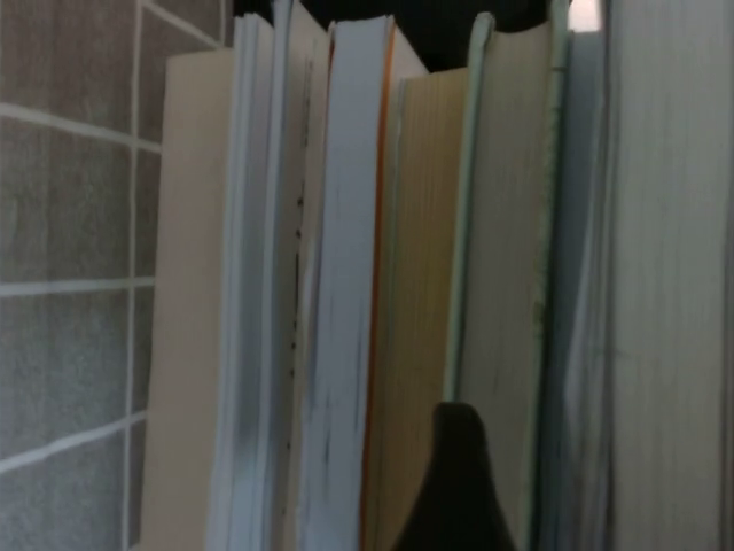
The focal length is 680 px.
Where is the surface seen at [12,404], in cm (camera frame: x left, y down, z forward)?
(8.0, 2.8, 15.5)

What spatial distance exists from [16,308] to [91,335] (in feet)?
0.08

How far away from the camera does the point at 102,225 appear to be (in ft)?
0.59

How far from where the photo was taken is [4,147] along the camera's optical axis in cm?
15.2

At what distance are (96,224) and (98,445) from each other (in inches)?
2.27

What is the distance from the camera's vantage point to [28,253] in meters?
0.16

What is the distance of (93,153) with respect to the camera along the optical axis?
178 mm

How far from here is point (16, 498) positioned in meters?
0.16

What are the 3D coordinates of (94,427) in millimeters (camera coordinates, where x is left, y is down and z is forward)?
(71, 39, 179)

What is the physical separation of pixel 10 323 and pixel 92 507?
56 millimetres

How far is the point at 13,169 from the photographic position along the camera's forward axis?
0.15 m

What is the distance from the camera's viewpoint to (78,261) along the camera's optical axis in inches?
6.84

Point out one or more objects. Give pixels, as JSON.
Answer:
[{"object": "stacked books", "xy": [345, 288]}]

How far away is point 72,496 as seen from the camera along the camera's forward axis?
6.79 inches
